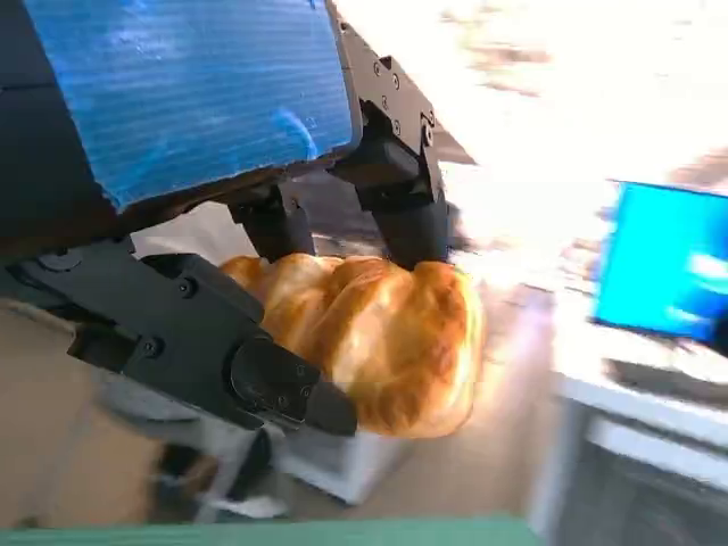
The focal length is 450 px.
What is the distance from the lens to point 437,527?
17.86 inches

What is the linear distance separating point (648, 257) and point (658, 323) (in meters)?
0.147

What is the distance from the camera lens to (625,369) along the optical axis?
1.026 m

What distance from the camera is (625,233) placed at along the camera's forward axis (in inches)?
36.66

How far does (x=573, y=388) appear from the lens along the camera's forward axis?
3.117 ft

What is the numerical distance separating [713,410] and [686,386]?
97 mm

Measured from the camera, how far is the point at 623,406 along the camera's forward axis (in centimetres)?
91.5

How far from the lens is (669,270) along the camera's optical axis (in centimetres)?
92.9

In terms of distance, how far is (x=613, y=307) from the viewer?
0.964 m

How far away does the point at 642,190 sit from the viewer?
912mm

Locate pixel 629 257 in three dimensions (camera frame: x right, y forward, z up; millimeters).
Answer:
(566, 938, 39)

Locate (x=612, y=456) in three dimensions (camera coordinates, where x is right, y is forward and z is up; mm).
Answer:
(533, 942, -386)

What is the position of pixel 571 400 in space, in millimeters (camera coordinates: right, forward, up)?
(451, 956, -270)

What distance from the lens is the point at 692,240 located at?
911mm

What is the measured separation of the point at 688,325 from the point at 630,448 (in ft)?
0.946
